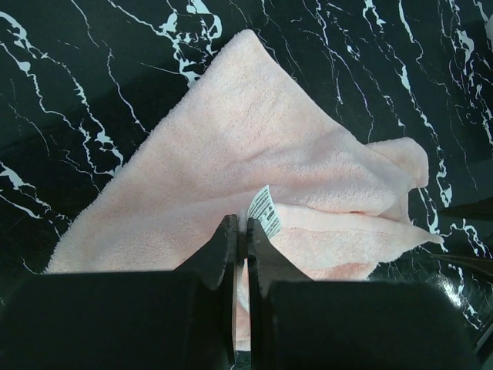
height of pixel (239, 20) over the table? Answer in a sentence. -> It's 0.0 inches up.
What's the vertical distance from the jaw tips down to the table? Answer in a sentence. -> The drop is 4.6 inches.
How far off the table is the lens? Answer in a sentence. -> The camera is at 10.0 inches.
